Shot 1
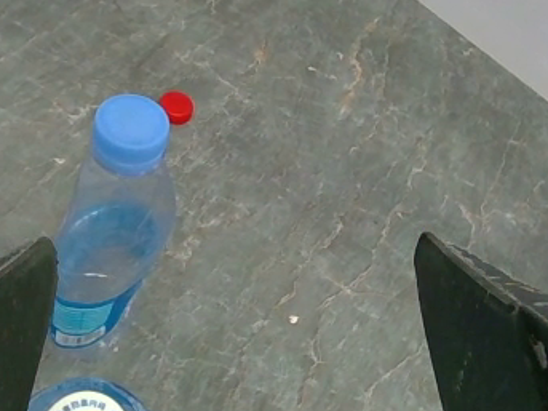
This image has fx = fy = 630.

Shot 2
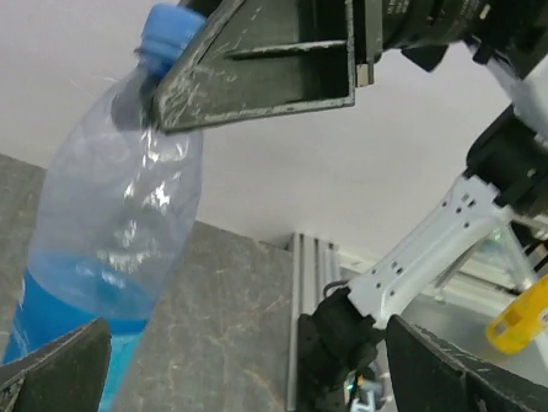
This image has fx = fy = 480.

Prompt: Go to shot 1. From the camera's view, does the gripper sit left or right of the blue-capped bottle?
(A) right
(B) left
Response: A

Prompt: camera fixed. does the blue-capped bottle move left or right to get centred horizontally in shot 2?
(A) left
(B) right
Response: B

